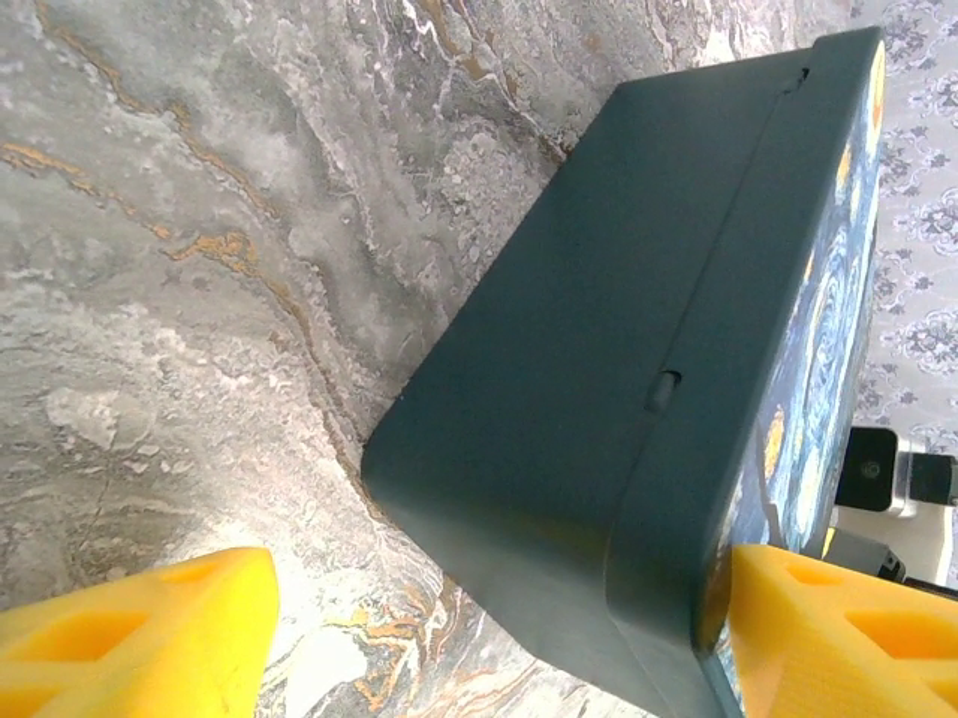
Measured against the claw, the box near (599, 374) lies right.
In the pointing direction, the distance still to close between the jaws and the box near (599, 374) is 0.027 m.
